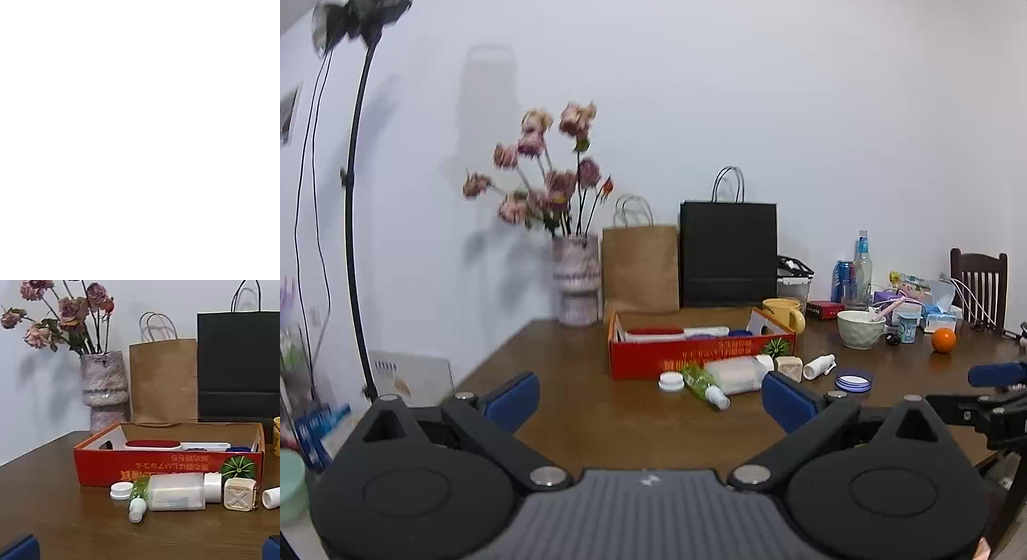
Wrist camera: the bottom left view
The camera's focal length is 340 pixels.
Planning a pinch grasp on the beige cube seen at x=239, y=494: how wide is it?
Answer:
Roughly 4.6 cm.
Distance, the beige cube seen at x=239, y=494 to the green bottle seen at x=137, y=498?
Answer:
Roughly 14.6 cm.
